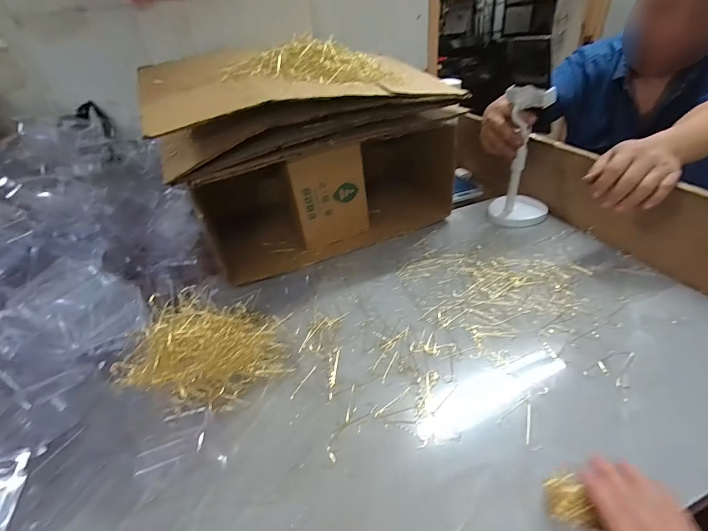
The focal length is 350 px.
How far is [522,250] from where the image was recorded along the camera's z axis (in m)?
0.691

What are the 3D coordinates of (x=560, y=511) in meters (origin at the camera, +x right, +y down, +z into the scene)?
(0.194, 0.232, 0.330)

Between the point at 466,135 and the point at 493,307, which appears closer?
the point at 493,307

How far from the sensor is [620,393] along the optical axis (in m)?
0.429

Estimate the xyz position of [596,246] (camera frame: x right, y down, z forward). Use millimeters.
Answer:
(462, -35, 669)

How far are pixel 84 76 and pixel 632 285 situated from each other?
3.907 ft

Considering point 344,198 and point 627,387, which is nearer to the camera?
point 627,387

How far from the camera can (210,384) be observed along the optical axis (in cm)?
44.0

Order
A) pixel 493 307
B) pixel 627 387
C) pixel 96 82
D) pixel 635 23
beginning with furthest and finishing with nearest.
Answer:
pixel 635 23, pixel 96 82, pixel 493 307, pixel 627 387

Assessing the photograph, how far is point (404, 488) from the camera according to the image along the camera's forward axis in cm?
36.4

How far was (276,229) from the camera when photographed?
2.729 feet

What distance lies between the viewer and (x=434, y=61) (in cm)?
109.3

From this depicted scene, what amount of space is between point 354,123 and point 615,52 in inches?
34.44

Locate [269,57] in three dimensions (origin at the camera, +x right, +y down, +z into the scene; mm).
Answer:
(-145, -358, 606)

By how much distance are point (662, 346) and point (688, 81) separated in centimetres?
79.7

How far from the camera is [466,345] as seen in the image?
1.668 feet

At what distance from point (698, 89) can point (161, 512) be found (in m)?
1.313

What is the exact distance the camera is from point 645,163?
0.548 metres

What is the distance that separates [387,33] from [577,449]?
1046 millimetres

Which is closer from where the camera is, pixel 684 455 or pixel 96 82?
pixel 684 455

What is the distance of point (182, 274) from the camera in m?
0.770

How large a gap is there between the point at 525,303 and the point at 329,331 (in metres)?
0.317

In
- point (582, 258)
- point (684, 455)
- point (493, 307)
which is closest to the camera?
point (684, 455)
